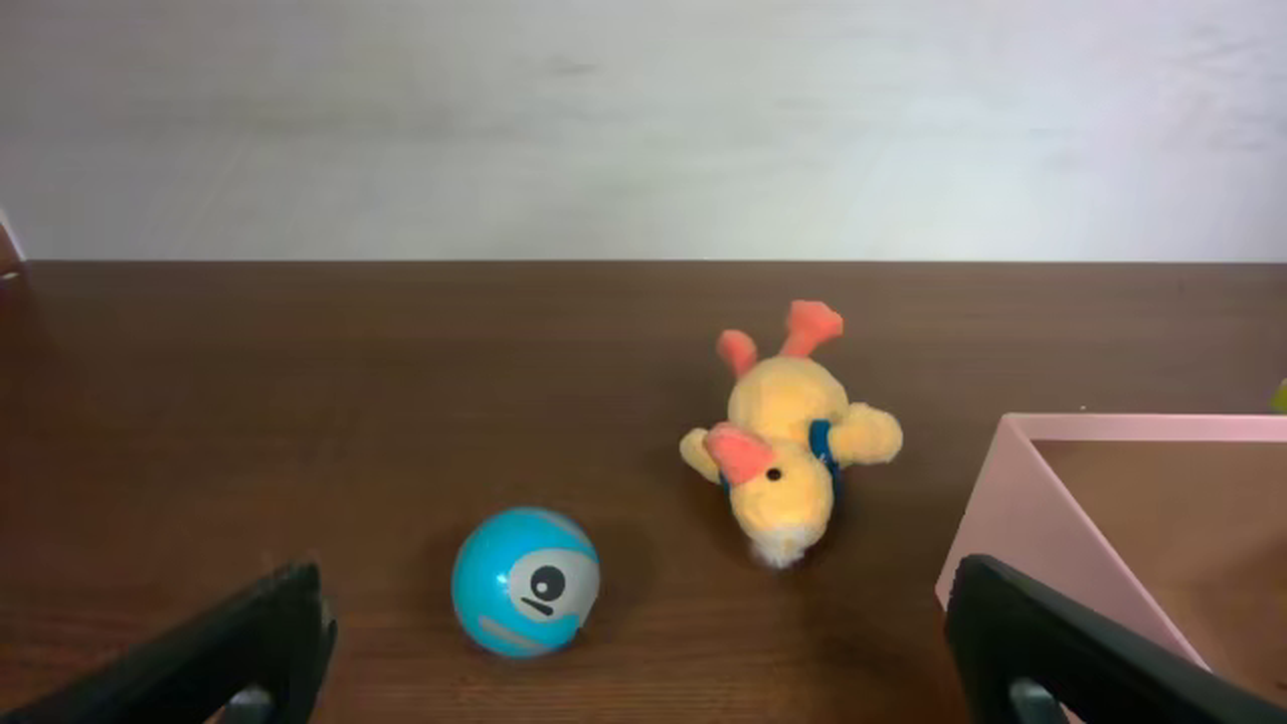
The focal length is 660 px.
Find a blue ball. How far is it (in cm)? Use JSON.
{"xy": [525, 576], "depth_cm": 24.0}
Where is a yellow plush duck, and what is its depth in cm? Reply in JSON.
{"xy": [797, 433], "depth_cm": 32.7}
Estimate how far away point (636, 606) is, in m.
0.292
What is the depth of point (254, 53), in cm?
51.6
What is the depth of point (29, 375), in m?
0.436
